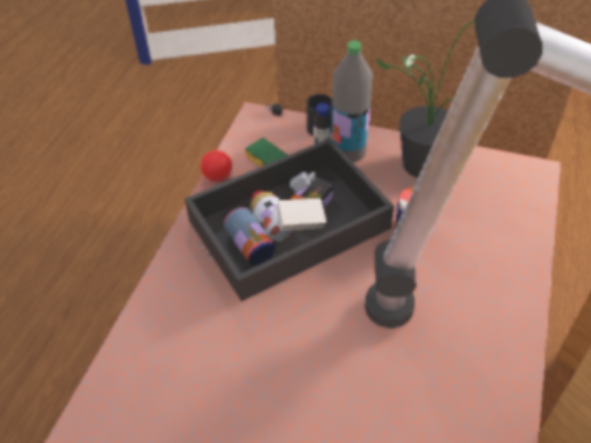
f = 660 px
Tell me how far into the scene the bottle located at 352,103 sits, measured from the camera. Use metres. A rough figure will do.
approx. 1.5 meters
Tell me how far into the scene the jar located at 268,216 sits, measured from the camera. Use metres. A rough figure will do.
approx. 1.4 meters
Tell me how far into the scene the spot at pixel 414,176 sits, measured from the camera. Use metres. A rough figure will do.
approx. 1.6 meters
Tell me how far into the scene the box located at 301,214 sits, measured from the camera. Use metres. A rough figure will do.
approx. 1.4 meters
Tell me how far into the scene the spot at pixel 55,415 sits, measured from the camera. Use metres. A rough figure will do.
approx. 2.1 meters
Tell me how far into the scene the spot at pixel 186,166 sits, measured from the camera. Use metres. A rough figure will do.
approx. 2.8 meters
